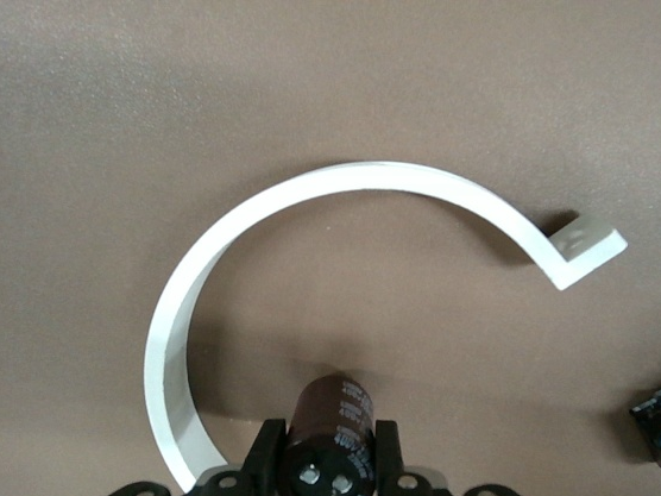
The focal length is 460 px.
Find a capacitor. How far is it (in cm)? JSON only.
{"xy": [326, 475], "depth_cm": 13.8}
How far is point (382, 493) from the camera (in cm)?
12.5
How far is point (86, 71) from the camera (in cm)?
14.9
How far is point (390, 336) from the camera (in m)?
0.178
